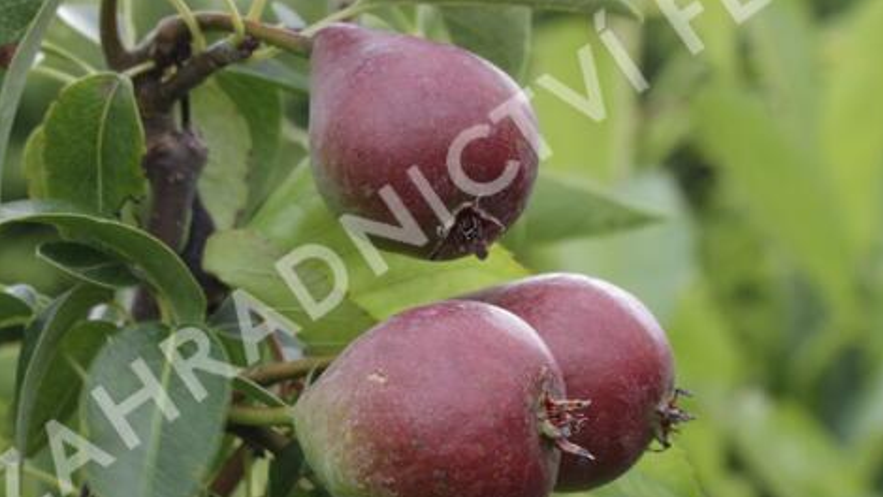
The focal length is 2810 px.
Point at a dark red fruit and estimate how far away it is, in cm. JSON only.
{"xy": [439, 428], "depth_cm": 50.9}
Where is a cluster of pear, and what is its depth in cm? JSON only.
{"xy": [428, 369], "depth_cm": 51.1}
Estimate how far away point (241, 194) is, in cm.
61.0
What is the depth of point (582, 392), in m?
0.536
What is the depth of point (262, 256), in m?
0.571
